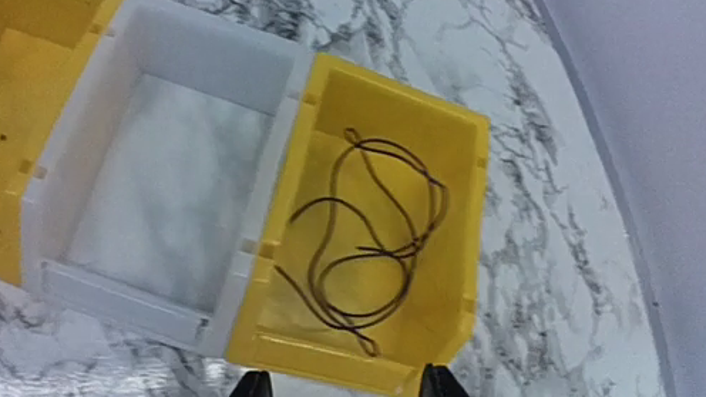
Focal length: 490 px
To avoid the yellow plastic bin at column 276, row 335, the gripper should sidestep right.
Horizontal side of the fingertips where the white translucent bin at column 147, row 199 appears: left
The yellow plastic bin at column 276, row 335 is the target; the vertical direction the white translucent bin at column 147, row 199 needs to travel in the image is down.
